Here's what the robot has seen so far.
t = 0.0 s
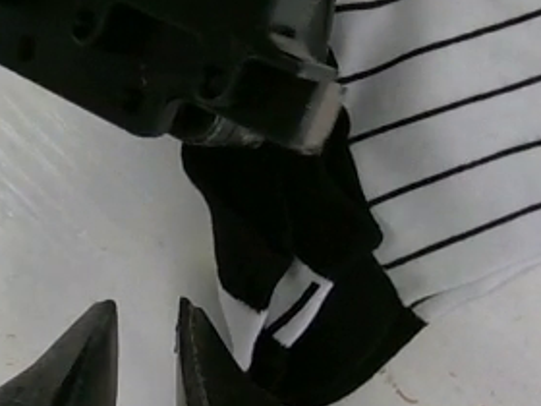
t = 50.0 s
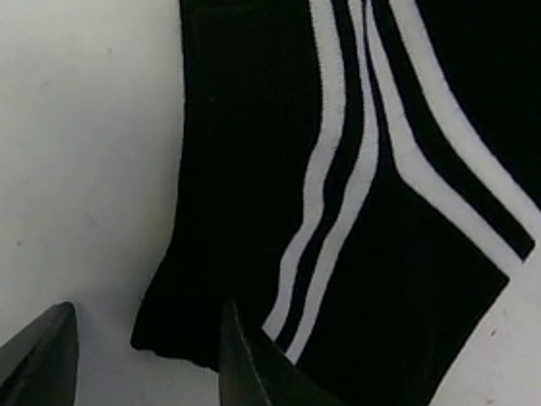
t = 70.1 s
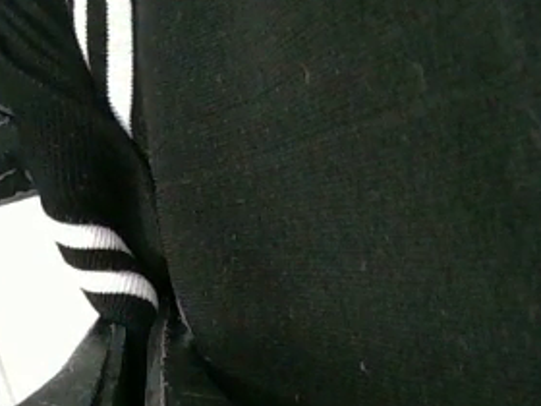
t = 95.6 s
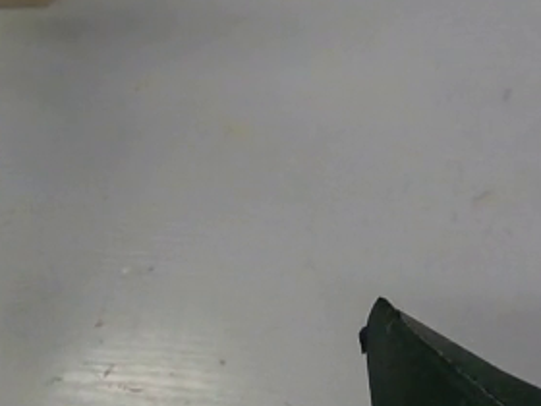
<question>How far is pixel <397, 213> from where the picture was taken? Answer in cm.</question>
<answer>42.5</answer>
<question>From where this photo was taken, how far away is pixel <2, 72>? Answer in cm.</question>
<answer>49.1</answer>
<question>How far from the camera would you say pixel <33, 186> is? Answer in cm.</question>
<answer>45.6</answer>
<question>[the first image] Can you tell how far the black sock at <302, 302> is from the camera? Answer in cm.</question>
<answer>19.2</answer>
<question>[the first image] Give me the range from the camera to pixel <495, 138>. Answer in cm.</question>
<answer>20.4</answer>
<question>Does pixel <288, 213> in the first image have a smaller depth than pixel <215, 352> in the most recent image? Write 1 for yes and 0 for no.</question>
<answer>1</answer>
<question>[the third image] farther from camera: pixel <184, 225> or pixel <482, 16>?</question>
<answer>pixel <184, 225></answer>
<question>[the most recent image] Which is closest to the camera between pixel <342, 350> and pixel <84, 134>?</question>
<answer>pixel <342, 350></answer>
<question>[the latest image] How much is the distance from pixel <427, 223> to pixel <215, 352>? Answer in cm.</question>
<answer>13.3</answer>
